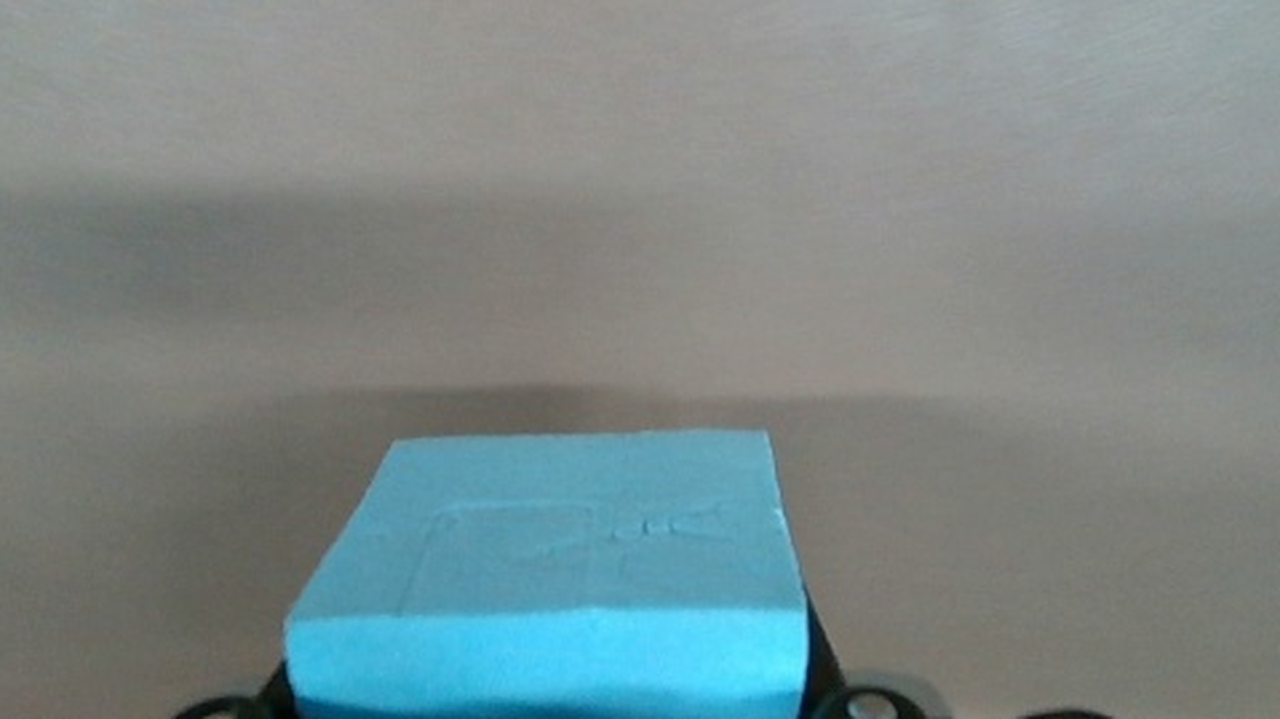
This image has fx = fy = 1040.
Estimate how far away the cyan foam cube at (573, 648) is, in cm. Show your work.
Physical size ~ 6.1 cm
Endpoints: (287, 648), (805, 648)
Size in the image = 805 - 287 = 518 px
Distance from the camera = focal length * physical size / size in the image = 1040 * 6.1 / 518 = 12.2 cm
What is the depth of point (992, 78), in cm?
22.6
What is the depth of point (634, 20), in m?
0.227
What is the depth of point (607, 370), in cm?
23.5
